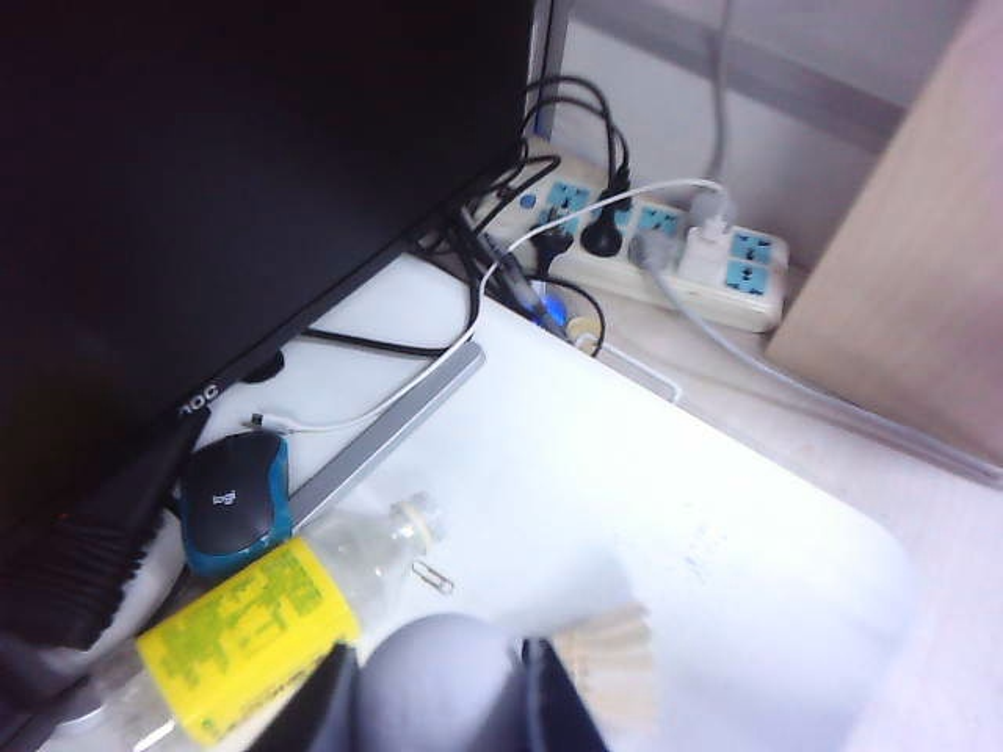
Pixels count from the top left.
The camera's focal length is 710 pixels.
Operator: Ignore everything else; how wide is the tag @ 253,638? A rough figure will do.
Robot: 6 centimetres.
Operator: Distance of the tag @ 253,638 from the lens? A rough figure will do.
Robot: 32 centimetres.
